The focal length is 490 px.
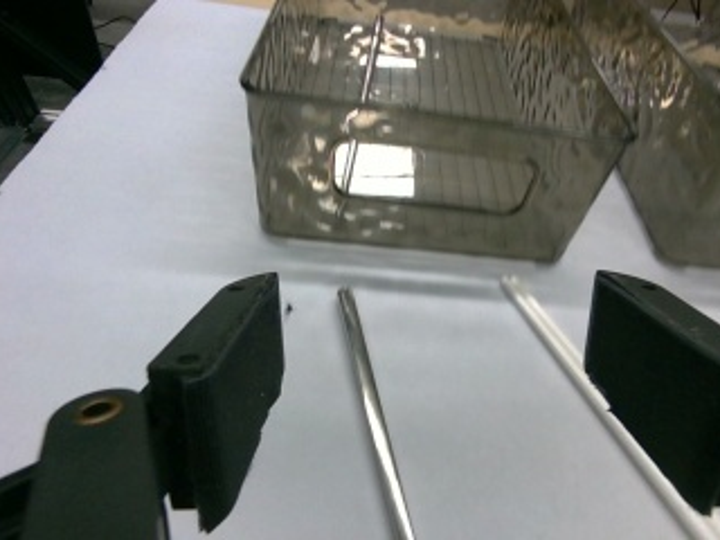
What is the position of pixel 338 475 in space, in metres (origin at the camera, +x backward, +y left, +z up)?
(-0.165, 0.007, -0.069)

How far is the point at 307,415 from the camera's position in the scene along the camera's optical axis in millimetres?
179

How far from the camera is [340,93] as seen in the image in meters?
0.326

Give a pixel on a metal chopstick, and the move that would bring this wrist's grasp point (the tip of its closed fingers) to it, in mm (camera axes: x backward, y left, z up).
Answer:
(372,406), offset (-70, 14, -43)

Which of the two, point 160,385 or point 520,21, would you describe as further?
point 520,21

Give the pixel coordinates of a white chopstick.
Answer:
(579, 376)

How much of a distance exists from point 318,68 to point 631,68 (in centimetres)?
20.5

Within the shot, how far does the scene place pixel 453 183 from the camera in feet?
0.886

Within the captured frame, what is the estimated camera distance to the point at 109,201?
244 mm

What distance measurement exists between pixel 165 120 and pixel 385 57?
6.63 inches

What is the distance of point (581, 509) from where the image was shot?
161 millimetres

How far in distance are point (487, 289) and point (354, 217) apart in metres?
0.070

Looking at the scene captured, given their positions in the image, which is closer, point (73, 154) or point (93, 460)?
point (93, 460)

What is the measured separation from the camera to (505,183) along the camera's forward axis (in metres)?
0.279

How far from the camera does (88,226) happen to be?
23.2 centimetres

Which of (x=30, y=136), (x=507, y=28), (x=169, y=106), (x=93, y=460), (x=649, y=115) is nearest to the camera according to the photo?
(x=93, y=460)

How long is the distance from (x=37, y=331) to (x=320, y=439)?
11.6 cm

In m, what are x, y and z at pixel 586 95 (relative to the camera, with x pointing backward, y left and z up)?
(-0.226, -0.109, 0.084)

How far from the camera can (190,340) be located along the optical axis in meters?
0.074
